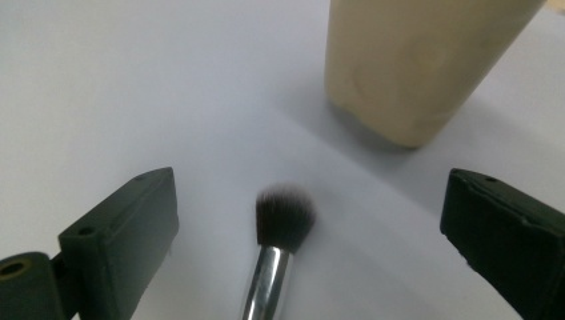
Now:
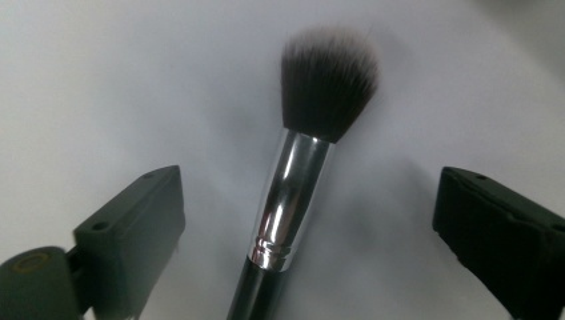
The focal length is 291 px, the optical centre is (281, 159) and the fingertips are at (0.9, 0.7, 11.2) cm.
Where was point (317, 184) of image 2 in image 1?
[284, 282]
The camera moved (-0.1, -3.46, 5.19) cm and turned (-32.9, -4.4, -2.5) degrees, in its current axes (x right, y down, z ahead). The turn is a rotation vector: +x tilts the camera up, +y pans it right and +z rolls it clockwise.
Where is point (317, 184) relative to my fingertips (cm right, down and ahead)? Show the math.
In image 1: (284, 282)
Lens distortion: small
Without the rotation = (284, 282) rotated by (32.9, 4.4, 2.5) degrees = (305, 108)
Shift in y = 108 - 184 = -76 px
Pixels from centre = 108 - 159 = -51 px
Depth = (focal length · move down - pixels from centre · move ahead) / shift = (291 · (-3.46) - (-51) · 5.19) / (-76) = (-1006.86 - (-264.69)) / (-76) = -742.17 / (-76) = 9.8 cm
Right of the camera = (x - centre x) · depth / focal length = (317 - 281) · 9.8 / 291 = 1.2 cm
Down from the camera = (y - centre y) · depth / focal length = (184 - 159) · 9.8 / 291 = 0.8 cm
Offset = (right, down, depth) - fingertips = (1.2, 0.8, 9.8) - (0.9, 0.7, 11.2) = (0.3, 0.1, -1.4) cm
Between the fingers? yes
